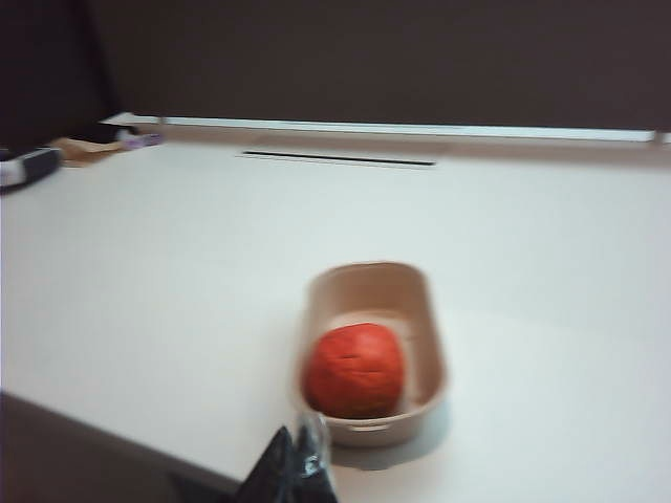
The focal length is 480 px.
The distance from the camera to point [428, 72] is 81.4 cm.
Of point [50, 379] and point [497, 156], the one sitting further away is point [497, 156].
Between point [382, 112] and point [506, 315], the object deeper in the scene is point [382, 112].
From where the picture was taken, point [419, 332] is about 42.5 cm away.
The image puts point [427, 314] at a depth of 40.9 cm.
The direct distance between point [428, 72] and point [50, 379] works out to 69.9 cm.
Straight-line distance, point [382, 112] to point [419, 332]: 57.2 cm.
